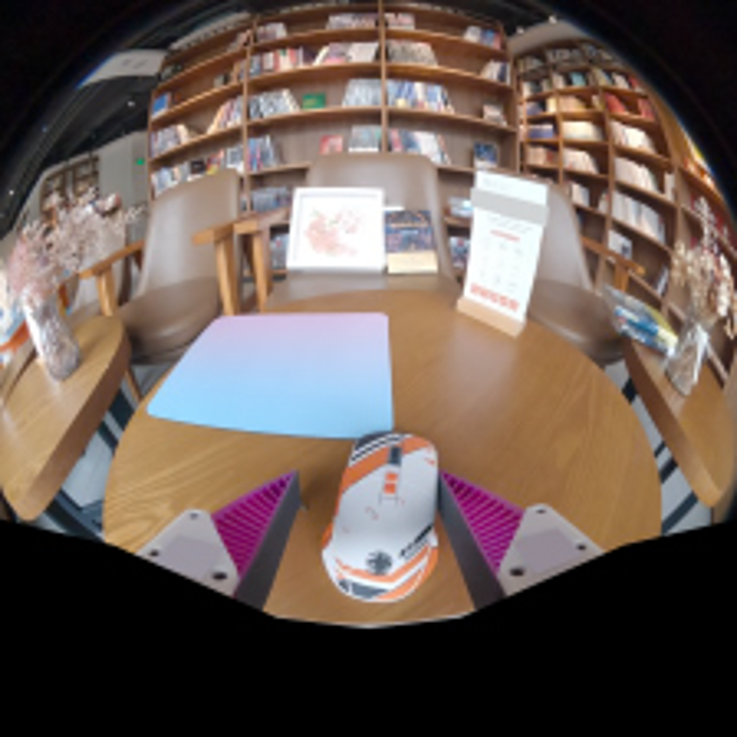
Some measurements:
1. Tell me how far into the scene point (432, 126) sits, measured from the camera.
139.3 centimeters.
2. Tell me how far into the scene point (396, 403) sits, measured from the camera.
26.7 centimeters.
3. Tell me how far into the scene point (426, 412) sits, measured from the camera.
25.8 centimeters.
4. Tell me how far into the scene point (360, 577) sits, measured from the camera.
11.7 centimeters.
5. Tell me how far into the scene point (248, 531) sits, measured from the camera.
9.2 centimeters.
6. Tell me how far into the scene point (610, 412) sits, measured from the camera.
24.4 centimeters.
